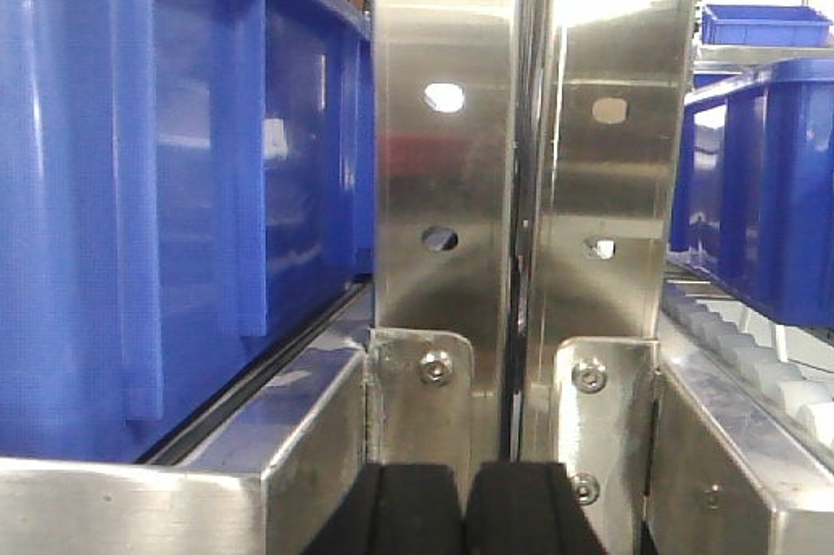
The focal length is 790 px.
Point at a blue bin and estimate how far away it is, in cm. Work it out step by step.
Pixel: (776, 129)
Endpoints: (824, 326), (829, 60)
Size in the image = √((829 - 824)² + (326 - 60)²) = 266 px
True size ≈ 17.4 cm
Distance = focal length × true size / size in the image = 790 × 17.4 / 266 = 51.7 cm
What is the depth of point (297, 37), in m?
0.378
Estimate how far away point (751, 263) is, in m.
0.607
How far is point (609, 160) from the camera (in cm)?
26.5
